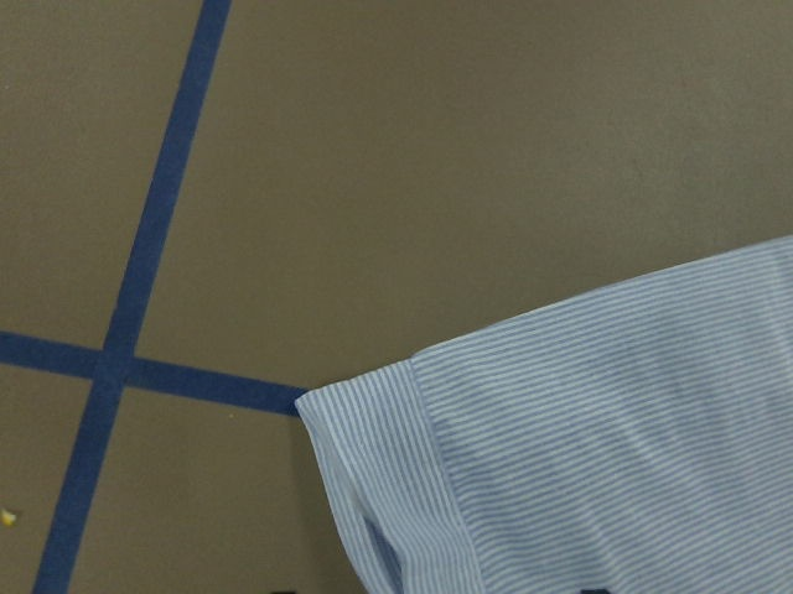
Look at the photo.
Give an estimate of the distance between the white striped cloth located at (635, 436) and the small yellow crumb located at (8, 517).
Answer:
about 22 cm
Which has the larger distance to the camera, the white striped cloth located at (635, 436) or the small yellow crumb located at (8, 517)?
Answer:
the white striped cloth
